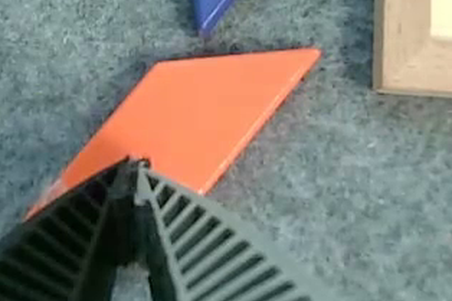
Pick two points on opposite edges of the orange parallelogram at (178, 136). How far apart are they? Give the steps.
Physical span ≈ 2.5 cm
Edges: (129, 94), (222, 174)
Apparent span = √((222 − 129)² + (174 − 94)²) = 123 px
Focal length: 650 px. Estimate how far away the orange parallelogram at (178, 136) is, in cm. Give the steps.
Depth = focal length × physical span / apparent span = 650 × 2.5 / 123 = 13.2 cm
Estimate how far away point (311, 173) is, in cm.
13.6
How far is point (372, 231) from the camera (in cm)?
13.3
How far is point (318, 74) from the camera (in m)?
0.14
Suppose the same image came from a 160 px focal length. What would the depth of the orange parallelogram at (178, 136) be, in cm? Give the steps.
Depth = focal length × physical span / apparent span = 160 × 2.5 / 123 = 3.3 cm
